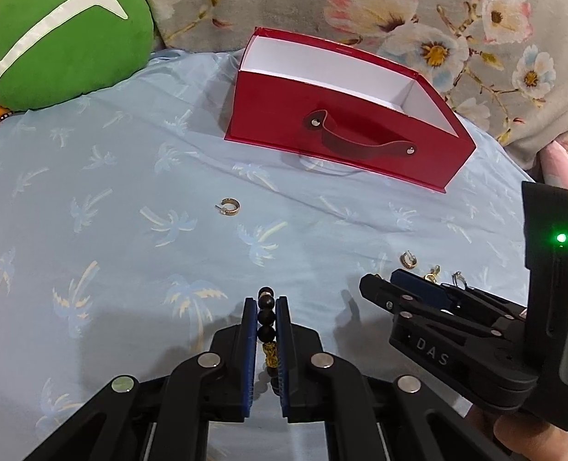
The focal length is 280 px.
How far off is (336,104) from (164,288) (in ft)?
0.83

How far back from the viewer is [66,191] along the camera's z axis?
0.21 meters

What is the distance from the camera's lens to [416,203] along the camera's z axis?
0.34 meters

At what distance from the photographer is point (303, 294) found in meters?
0.21

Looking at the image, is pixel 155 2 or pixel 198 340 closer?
pixel 198 340

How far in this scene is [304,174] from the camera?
311 millimetres

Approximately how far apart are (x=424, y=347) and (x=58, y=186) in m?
0.32

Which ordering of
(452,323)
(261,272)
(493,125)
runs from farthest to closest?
(493,125) > (261,272) > (452,323)

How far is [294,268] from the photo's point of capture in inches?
8.73

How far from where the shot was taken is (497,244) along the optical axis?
1.106 feet

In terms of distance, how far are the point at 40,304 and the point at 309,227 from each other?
0.23 m

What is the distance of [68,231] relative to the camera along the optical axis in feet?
0.61

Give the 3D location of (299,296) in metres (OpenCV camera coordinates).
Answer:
(0.012, 0.049, 0.206)

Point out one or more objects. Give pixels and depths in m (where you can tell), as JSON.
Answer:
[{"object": "small gold ear cuff", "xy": [227, 205], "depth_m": 0.250}, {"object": "light blue palm-print cloth", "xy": [81, 233], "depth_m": 0.188}, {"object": "green round cushion", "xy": [59, 35]}, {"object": "open red box", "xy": [345, 117], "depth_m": 0.300}, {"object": "floral grey cover", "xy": [449, 3]}]

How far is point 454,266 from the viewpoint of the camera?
0.903 ft

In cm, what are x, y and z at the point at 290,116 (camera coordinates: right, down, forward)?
(0.9, -12.9, 30.3)

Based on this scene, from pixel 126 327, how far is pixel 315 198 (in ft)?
0.69

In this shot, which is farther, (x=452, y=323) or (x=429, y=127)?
(x=429, y=127)
